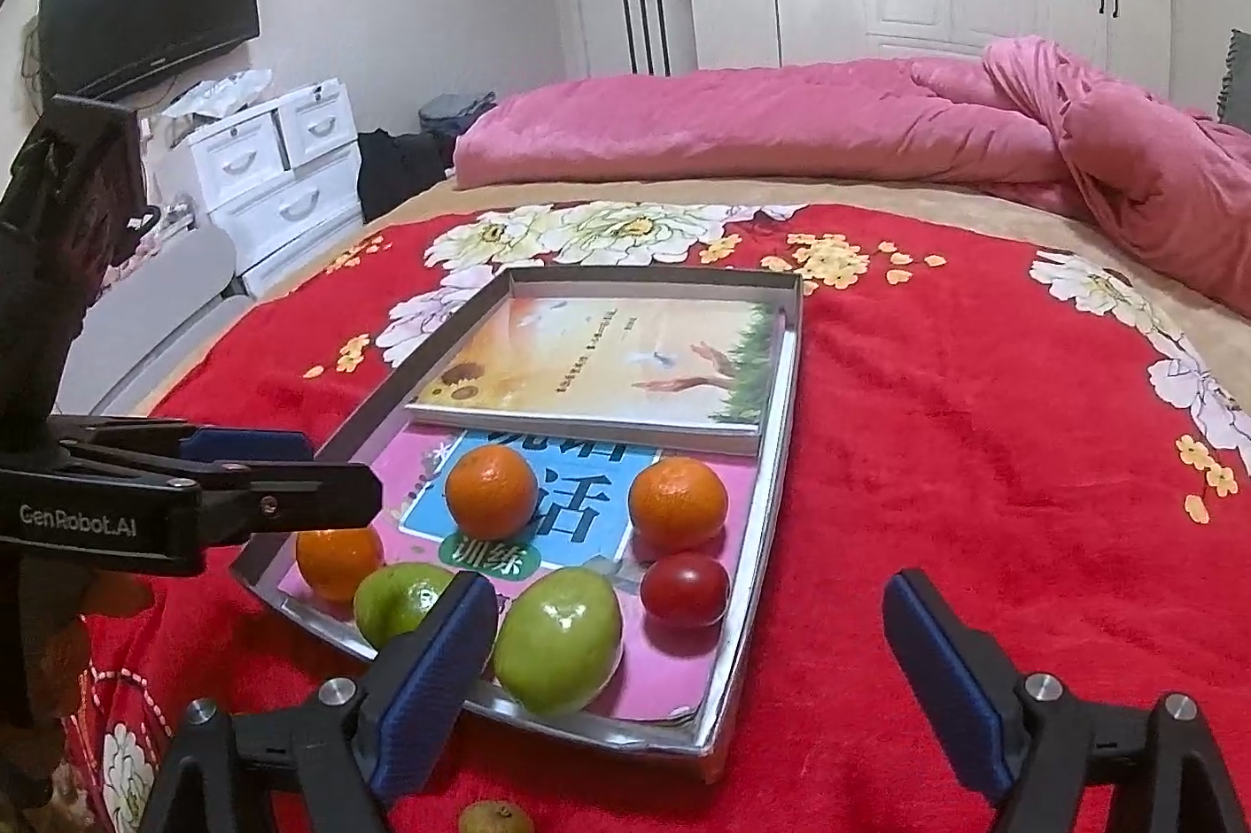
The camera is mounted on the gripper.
What does the red tomato at x=682, y=588 measure across?
A) 1.2 inches
B) 0.1 inches
C) 0.3 inches
D) 0.6 inches
A)
